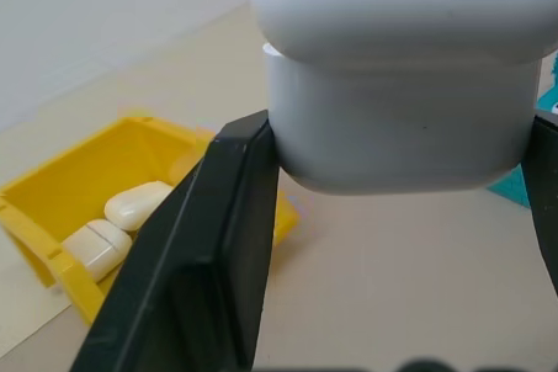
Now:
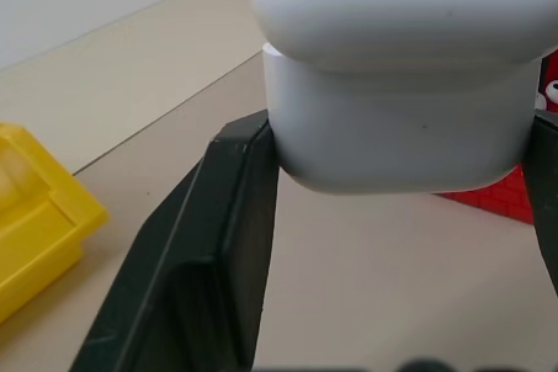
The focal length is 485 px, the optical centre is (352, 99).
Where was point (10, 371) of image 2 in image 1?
hidden
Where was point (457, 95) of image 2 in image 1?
moved
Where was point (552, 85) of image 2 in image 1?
out of view
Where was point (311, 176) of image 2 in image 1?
on the gripper
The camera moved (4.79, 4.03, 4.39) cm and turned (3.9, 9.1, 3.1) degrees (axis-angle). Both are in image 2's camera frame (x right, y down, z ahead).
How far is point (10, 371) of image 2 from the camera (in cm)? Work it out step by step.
Match in image 1: hidden, so can't triangulate
Depth ≈ 19.4 cm
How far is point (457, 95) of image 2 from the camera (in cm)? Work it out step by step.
Match in image 1: it moved, so can't triangulate
Depth ≈ 8.4 cm
